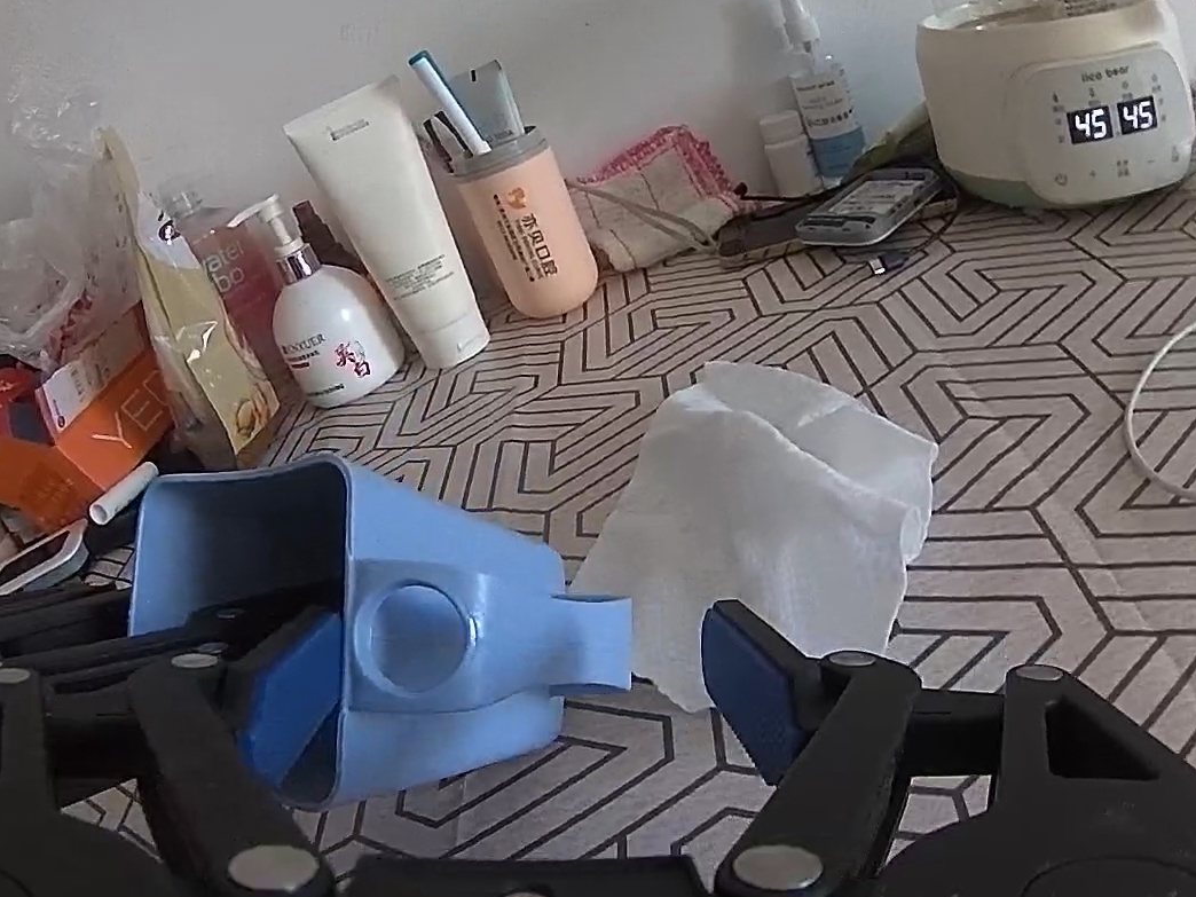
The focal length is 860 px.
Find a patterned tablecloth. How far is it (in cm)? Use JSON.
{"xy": [1047, 434], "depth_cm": 25.8}
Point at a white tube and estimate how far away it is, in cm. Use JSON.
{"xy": [394, 240], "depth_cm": 51.1}
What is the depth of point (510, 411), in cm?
45.0
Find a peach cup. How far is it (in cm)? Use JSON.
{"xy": [532, 240], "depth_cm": 50.9}
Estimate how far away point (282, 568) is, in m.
0.184
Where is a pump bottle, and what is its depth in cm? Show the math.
Location: (337, 343)
Edge pixels: (270, 197), (363, 395)
Size in pixels = sqrt((363 - 270)^2 + (395 - 197)^2) = 219 px
Real size: about 14.5 cm
Distance from the camera = focal length * real size / size in pixels = 860 * 14.5 / 219 = 56.9 cm
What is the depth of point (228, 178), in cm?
62.2
